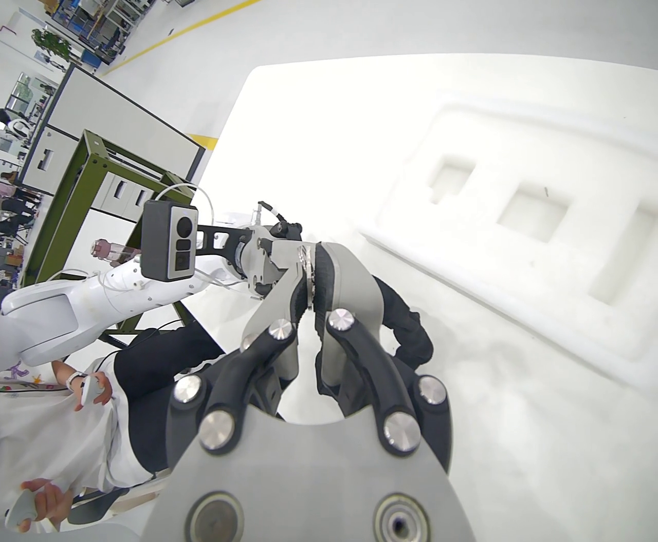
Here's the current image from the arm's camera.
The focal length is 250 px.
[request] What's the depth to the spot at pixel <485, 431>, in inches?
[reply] 9.8 inches
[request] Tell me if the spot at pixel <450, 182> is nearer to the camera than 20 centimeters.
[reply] No
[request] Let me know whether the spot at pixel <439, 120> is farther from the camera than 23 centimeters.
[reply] Yes
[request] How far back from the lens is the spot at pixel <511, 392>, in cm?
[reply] 24.3 centimeters
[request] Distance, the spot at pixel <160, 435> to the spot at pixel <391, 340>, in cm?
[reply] 72.1 centimeters
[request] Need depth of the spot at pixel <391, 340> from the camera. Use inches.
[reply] 12.4 inches
